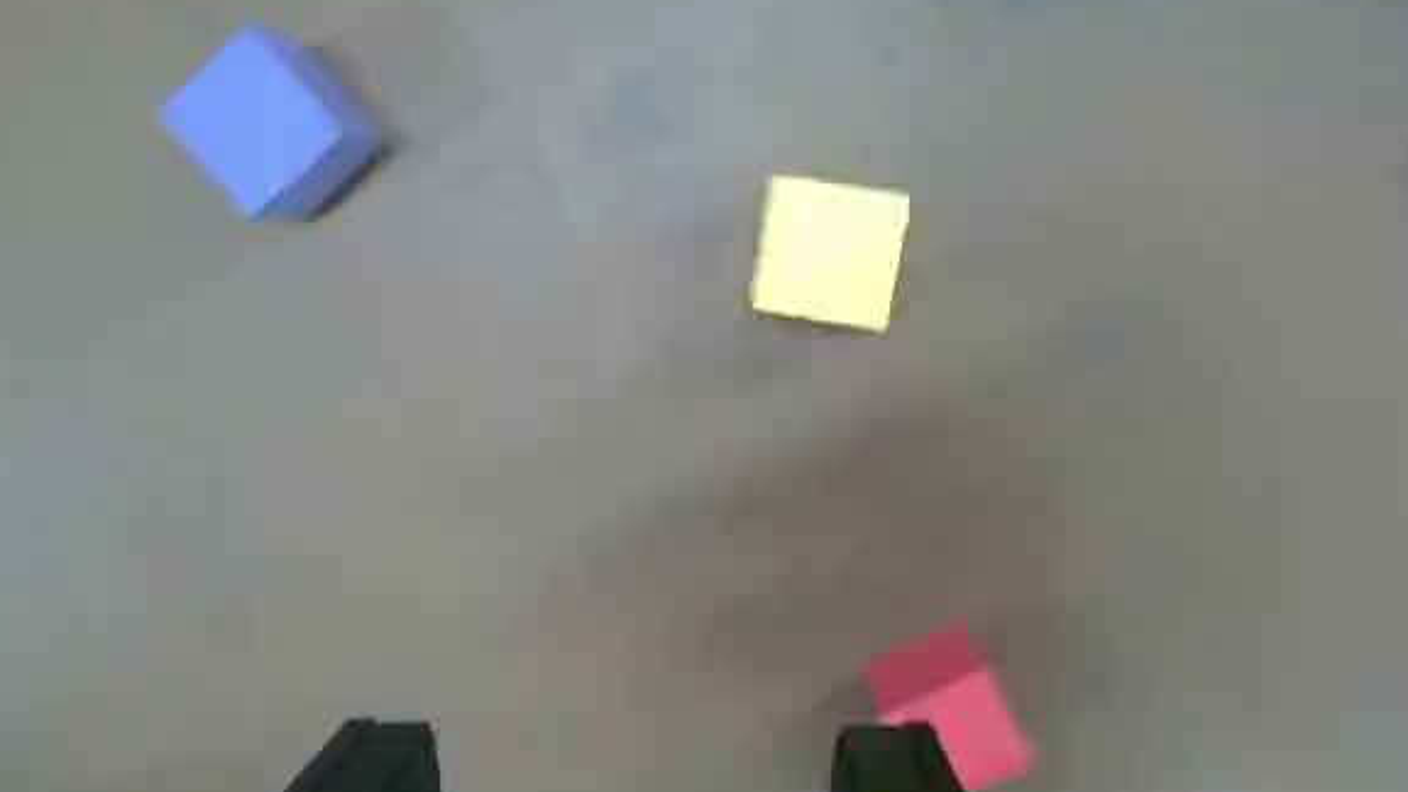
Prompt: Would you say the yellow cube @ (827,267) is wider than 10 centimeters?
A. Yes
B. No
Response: B

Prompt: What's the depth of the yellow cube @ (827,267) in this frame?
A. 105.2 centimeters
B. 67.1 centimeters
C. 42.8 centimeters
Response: C

